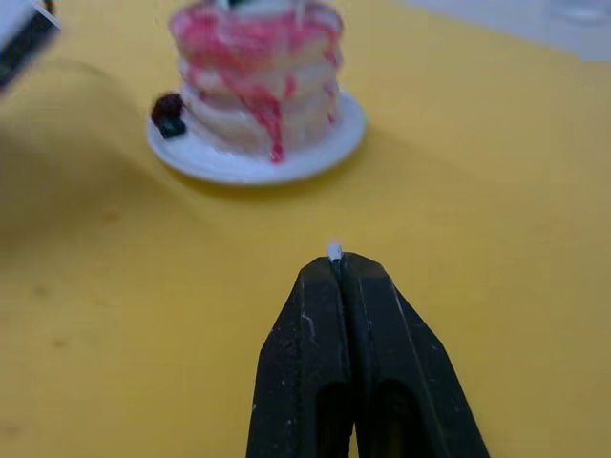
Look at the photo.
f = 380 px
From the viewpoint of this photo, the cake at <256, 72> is 160 millimetres away.
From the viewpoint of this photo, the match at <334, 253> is 99 millimetres away.
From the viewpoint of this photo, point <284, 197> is 189 millimetres away.
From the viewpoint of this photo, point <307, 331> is 65 millimetres away.
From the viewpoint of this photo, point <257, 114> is 173 millimetres away.
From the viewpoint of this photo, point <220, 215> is 179 millimetres away.
